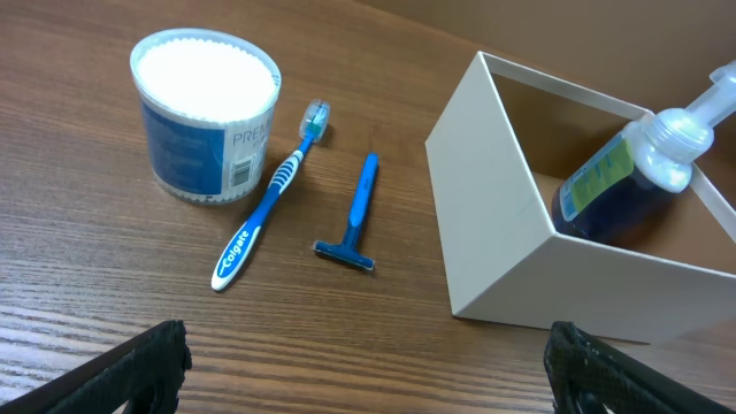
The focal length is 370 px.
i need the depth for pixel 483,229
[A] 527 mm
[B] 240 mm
B

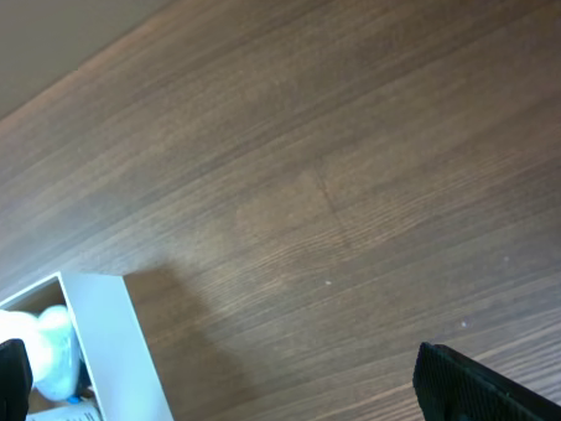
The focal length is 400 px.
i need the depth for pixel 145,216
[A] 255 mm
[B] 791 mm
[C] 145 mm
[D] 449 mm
D

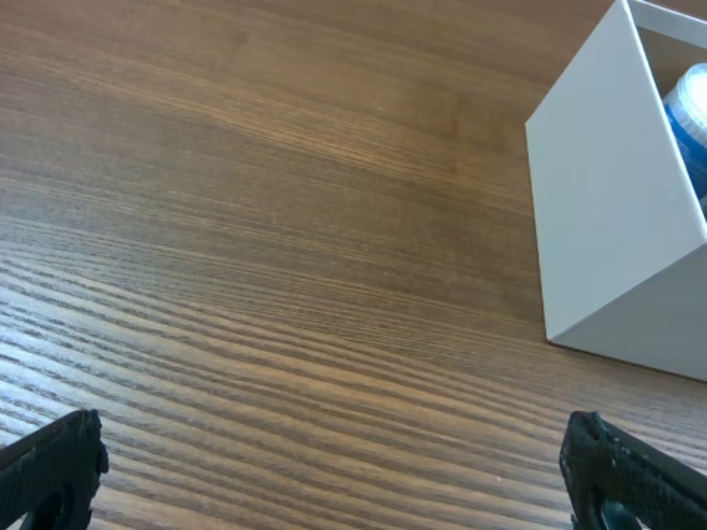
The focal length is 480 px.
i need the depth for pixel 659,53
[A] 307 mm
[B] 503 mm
A

